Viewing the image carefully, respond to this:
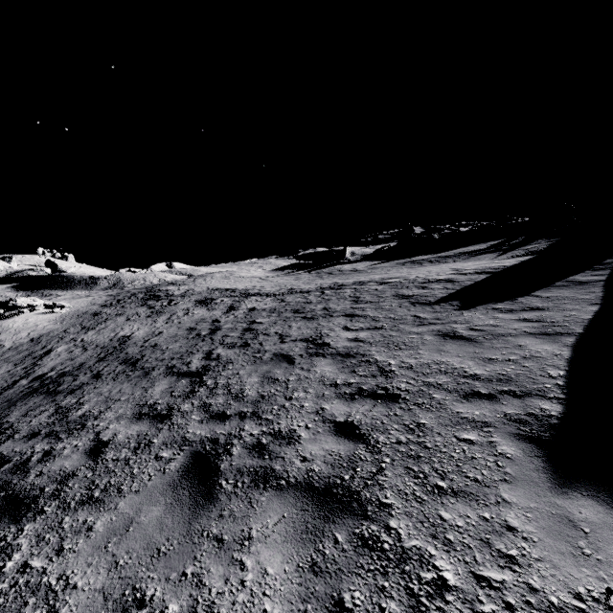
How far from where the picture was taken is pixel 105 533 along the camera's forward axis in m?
3.22

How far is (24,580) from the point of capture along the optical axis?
9.32 feet

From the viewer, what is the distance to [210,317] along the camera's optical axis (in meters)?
16.8

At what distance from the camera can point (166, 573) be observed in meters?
2.64

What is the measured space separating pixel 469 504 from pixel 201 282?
127 feet

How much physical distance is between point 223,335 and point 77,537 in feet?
28.7

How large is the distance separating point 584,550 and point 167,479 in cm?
417

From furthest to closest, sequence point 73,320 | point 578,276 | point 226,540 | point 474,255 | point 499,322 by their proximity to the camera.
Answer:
point 474,255, point 73,320, point 578,276, point 499,322, point 226,540

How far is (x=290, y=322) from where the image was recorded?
38.8ft

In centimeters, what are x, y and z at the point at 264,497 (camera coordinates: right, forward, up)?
(-45, 328, -205)

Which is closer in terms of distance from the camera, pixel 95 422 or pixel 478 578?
pixel 478 578

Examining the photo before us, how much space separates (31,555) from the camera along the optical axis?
313 centimetres

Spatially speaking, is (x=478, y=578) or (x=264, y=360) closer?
(x=478, y=578)

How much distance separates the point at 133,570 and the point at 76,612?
423mm

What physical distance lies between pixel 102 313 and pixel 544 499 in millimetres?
28600

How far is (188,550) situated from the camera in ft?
9.26

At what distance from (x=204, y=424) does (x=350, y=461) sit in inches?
106

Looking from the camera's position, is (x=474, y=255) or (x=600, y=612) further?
(x=474, y=255)

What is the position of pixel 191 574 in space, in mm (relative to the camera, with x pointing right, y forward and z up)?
(-974, 2586, -2259)

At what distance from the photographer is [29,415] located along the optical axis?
746 cm

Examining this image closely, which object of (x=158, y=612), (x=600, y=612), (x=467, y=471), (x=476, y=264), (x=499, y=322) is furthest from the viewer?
(x=476, y=264)

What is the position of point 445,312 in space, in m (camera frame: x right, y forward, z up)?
(4.21, 9.27, -0.19)

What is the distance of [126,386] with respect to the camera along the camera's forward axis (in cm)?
806
